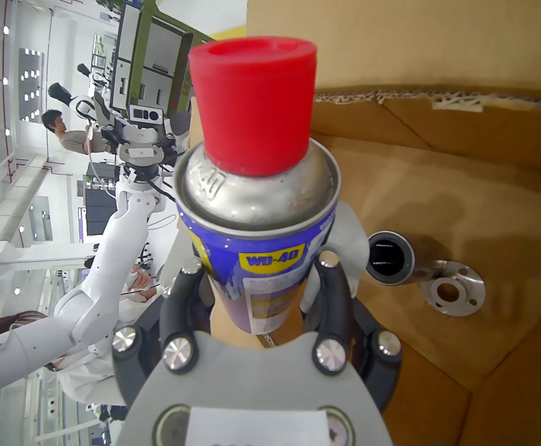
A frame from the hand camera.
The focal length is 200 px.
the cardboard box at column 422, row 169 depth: 8.3 inches
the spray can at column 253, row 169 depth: 2.4 inches
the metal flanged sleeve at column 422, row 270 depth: 6.8 inches
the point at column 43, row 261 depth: 192.2 inches
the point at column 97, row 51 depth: 167.4 inches
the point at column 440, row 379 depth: 7.4 inches
